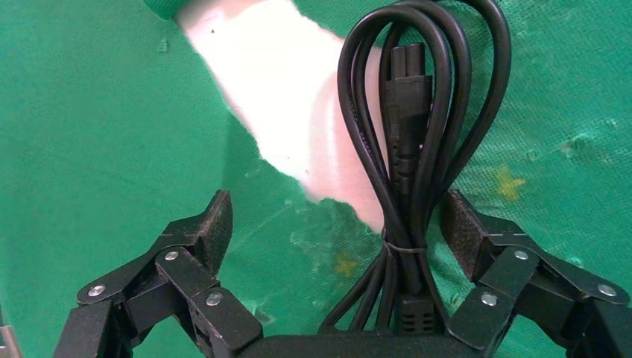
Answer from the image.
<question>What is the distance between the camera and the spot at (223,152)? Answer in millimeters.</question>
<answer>Somewhere near 188 mm.</answer>
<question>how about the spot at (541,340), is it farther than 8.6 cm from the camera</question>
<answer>Yes</answer>
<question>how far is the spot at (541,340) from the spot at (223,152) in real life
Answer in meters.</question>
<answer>I get 0.193 m.</answer>
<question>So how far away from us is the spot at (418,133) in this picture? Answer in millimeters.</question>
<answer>Somewhere near 135 mm.</answer>
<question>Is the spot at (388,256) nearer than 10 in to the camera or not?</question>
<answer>Yes</answer>
